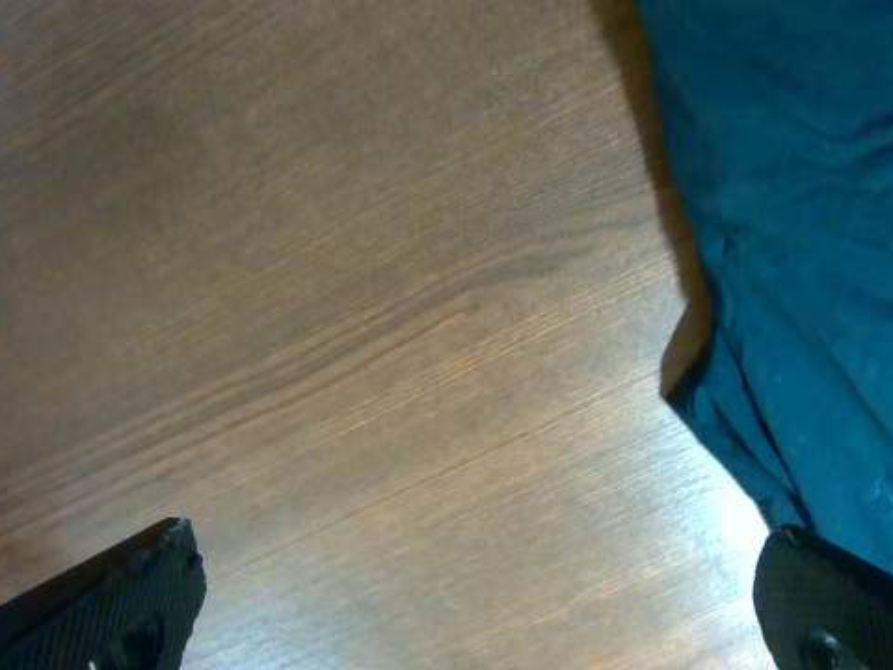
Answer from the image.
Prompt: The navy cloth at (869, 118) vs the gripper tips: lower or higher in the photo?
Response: higher

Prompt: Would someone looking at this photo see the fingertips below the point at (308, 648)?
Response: no

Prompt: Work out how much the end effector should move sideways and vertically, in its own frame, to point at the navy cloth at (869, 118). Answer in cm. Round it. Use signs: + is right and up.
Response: (17, 5)

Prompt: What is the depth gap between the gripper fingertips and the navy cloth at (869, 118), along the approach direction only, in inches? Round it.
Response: 8

